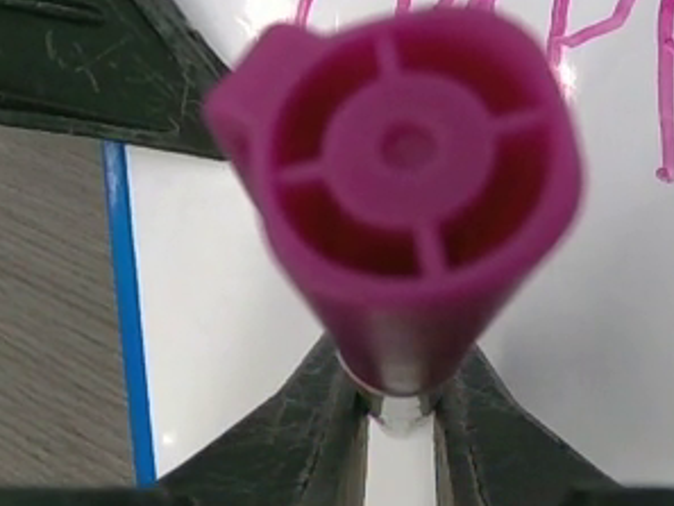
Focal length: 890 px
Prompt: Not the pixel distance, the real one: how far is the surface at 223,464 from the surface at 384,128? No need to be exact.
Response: 5 cm or so.

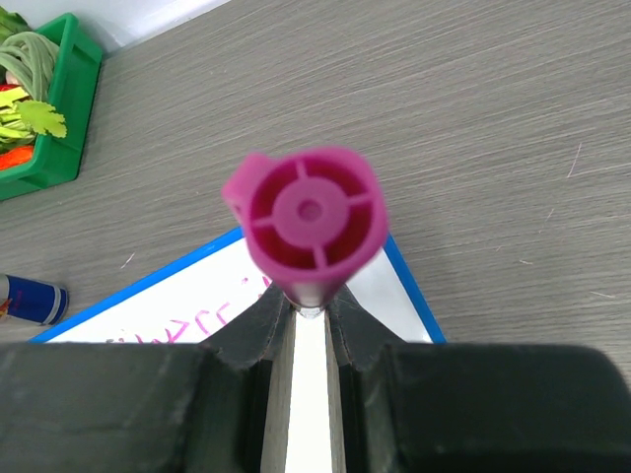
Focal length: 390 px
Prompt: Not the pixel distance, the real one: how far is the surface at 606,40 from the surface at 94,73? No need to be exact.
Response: 61 cm or so.

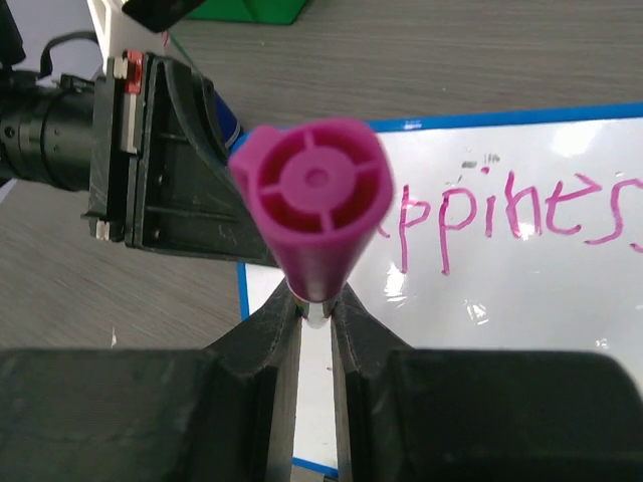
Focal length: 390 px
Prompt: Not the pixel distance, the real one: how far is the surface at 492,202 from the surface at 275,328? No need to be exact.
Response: 13 cm or so.

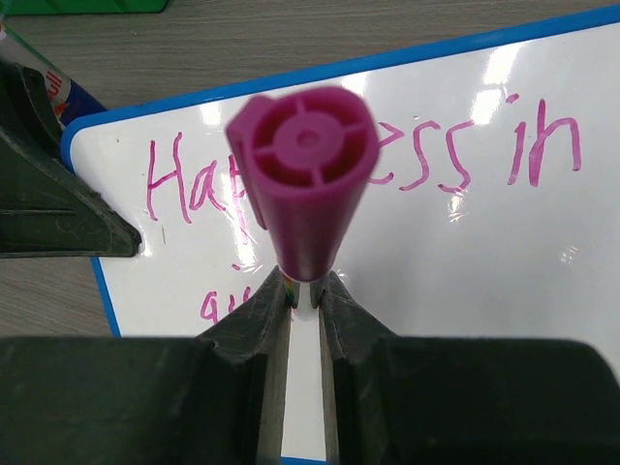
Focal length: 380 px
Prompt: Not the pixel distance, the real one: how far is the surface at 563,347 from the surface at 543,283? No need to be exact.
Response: 14 cm or so.

